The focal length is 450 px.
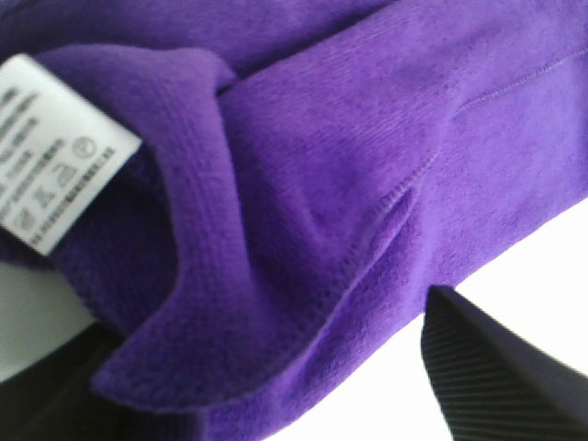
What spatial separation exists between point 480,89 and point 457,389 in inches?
4.59

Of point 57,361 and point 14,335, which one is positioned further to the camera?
point 14,335

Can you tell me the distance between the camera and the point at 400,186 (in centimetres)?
13.4

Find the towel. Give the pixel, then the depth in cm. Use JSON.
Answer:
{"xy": [349, 165], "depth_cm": 12.4}

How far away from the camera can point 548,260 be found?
0.785 feet

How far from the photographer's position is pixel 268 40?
0.125 metres

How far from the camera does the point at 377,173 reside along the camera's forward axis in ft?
0.425

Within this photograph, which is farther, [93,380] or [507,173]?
[507,173]

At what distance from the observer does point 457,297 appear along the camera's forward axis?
0.359ft

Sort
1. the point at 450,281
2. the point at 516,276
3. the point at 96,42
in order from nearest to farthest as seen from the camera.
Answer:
the point at 96,42 → the point at 450,281 → the point at 516,276

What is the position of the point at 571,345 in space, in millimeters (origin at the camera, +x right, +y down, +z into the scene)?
(168, 87, 274)

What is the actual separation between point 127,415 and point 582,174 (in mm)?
235

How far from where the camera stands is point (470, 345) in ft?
0.306

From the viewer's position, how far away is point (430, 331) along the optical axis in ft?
0.373

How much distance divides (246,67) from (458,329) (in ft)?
0.273

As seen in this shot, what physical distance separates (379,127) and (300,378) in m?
0.077

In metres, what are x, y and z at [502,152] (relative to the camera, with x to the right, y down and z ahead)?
(0.088, -0.020, 0.191)

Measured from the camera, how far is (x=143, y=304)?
0.090 meters
